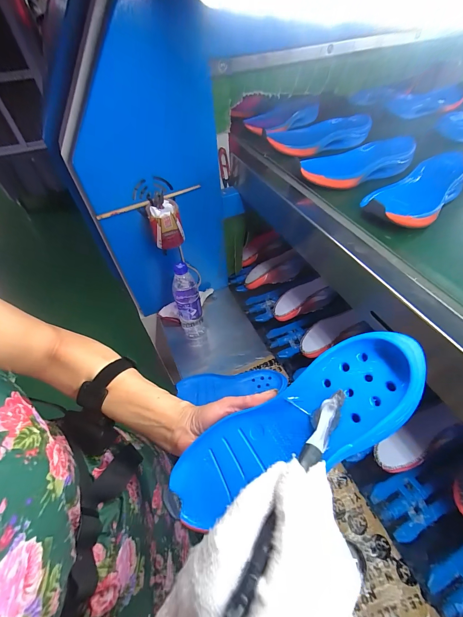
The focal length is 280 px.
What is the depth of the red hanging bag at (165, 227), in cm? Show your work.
Edges: (164, 199), (175, 248)
Physical span ≈ 10.8 cm
Apparent span = sqrt((175 - 164)^2 + (248 - 199)^2) = 50 px
Depth = focal length * physical span / apparent span = 280 * 10.8 / 50 = 60.5 cm
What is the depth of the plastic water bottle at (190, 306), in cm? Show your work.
Edges: (182, 261), (194, 342)
Physical span ≈ 21.1 cm
Apparent span = sqrt((194 - 182)^2 + (342 - 261)^2) = 82 px
Depth = focal length * physical span / apparent span = 280 * 21.1 / 82 = 72.0 cm
